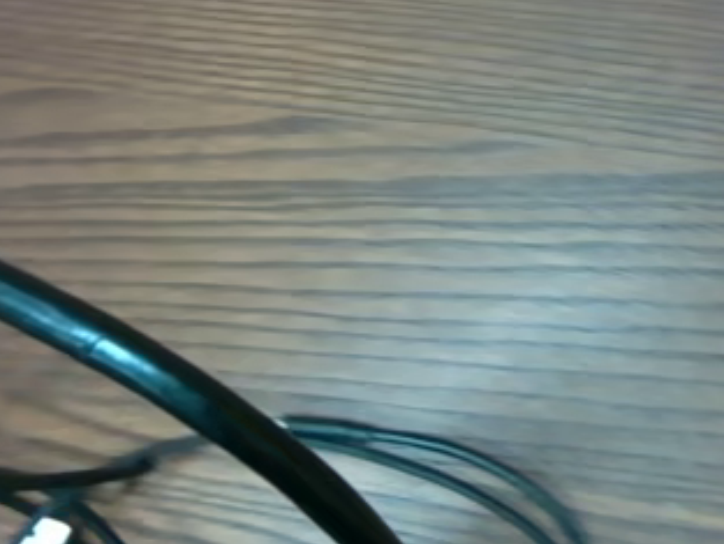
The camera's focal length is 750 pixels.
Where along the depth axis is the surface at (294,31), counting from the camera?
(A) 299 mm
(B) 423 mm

A

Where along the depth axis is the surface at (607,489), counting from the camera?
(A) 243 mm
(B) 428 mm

A

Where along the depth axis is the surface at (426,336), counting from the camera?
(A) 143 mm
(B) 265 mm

B

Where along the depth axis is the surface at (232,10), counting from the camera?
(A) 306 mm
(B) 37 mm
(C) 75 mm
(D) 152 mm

A

